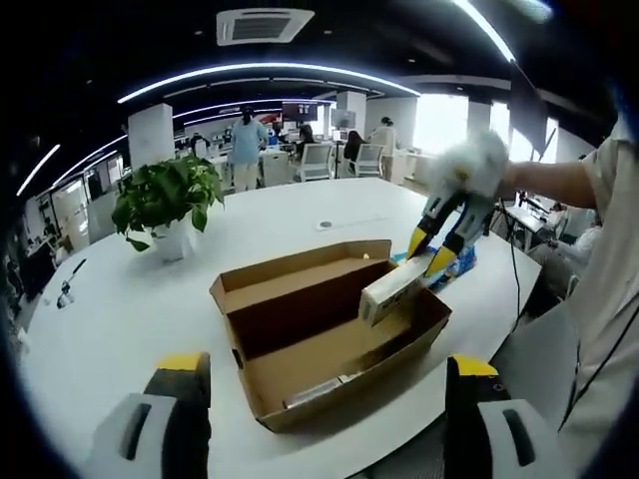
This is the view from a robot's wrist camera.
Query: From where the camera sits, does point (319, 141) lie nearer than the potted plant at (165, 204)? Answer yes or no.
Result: No
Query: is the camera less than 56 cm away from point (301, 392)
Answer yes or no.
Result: Yes
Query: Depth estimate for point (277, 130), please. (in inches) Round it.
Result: Approx. 207 in
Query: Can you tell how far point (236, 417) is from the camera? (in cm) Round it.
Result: Approx. 21 cm
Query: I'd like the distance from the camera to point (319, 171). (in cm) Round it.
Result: Approx. 266 cm
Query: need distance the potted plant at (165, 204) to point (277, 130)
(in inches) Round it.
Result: Approx. 246 in
